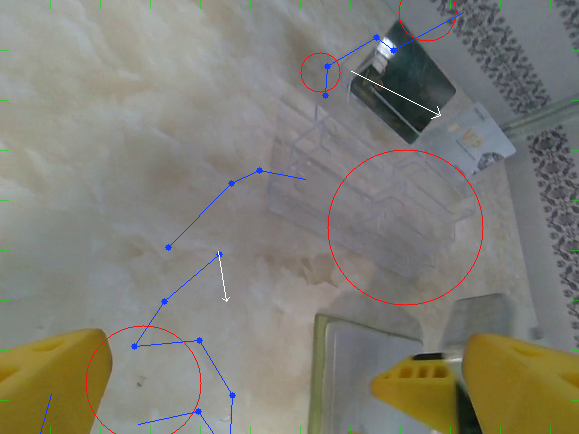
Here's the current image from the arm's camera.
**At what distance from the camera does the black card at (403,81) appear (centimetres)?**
25.7 centimeters.

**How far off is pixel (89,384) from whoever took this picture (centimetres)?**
It's roughly 8.5 centimeters from the lens.

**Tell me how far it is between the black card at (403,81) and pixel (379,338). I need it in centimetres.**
Looks like 20.5 centimeters.

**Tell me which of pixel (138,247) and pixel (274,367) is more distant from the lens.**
That's pixel (274,367).

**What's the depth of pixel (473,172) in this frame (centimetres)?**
Estimated at 34.5 centimeters.

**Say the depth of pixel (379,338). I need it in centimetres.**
Around 30.0 centimeters.

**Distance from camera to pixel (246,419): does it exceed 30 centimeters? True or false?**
false

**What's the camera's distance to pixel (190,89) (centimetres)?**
Depth: 24.3 centimeters.

